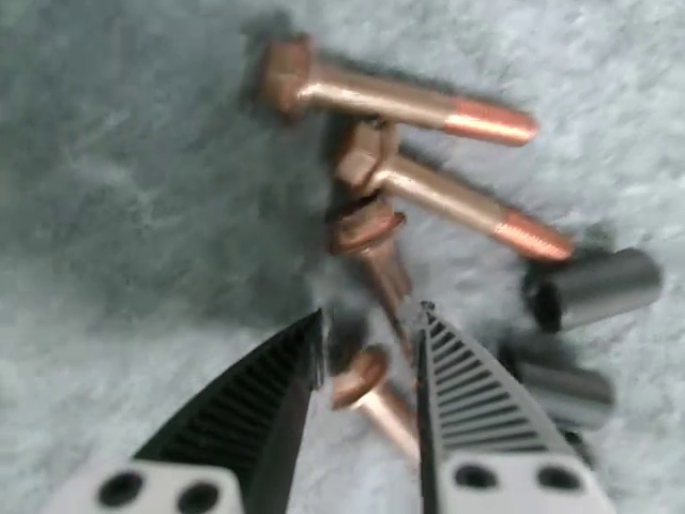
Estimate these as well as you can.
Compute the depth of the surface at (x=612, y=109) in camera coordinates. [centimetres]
14.2 centimetres
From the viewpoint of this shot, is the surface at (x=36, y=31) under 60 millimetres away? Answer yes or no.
No
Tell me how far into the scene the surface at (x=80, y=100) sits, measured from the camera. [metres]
0.108 metres
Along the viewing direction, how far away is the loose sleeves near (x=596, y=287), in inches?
5.2 inches
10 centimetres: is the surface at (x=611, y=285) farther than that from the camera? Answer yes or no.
Yes
